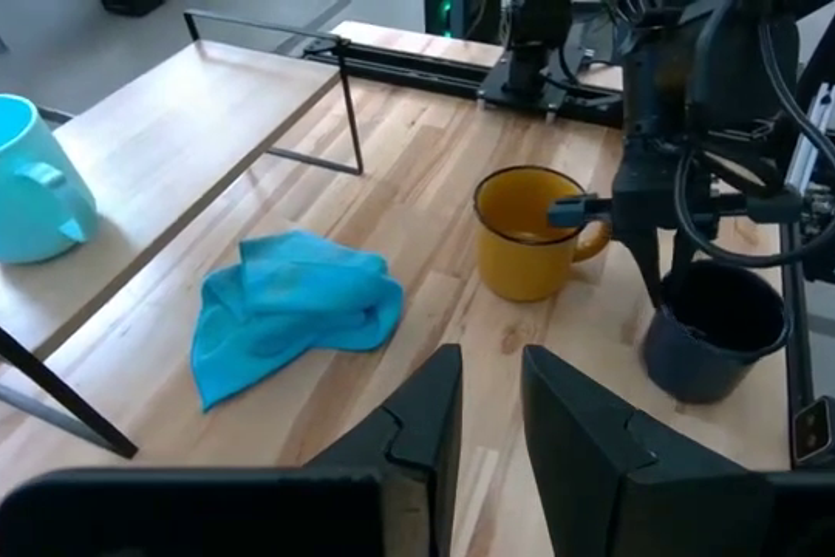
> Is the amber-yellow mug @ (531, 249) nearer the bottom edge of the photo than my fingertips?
No.
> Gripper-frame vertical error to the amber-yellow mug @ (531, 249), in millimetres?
The gripper's vertical error to the amber-yellow mug @ (531, 249), expressed in its own frame, is 72 millimetres down.
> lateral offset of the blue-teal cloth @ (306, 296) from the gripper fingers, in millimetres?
Looks like 148 millimetres to the left.
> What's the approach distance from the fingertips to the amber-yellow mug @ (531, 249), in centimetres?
It's 34.1 centimetres.
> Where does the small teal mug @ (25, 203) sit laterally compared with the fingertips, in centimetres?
Roughly 28.8 centimetres to the left for the small teal mug @ (25, 203).
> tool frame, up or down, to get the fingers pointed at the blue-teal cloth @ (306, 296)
In the gripper's frame, the vertical direction toward the blue-teal cloth @ (306, 296) is down.
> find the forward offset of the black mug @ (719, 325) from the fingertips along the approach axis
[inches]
12.1 inches from the fingertips.
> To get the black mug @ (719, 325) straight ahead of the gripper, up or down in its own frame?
To aim directly at the black mug @ (719, 325), the end effector must shift, in its own frame, down.
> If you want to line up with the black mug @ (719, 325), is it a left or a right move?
Right, as far as I can tell.
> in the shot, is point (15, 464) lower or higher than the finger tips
In the shot, point (15, 464) appears lower than the finger tips.
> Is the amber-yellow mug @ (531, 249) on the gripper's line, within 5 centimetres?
No
